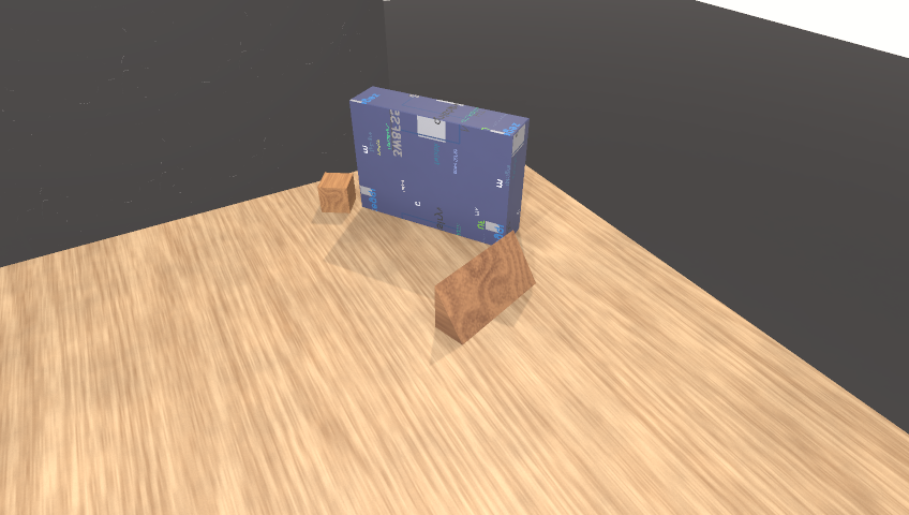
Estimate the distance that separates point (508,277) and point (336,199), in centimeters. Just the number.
23.6
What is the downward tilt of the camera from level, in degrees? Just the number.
38
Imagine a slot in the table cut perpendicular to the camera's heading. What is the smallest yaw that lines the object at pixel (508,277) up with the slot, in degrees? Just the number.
48
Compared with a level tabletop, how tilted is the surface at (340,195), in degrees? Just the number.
90
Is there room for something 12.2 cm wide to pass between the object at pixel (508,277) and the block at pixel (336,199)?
yep
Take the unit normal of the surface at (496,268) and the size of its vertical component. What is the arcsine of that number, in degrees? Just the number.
33
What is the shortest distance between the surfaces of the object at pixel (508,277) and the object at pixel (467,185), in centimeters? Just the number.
3.3
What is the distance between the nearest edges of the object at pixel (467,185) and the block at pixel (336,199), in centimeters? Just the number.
1.1
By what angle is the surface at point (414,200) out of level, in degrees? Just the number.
90
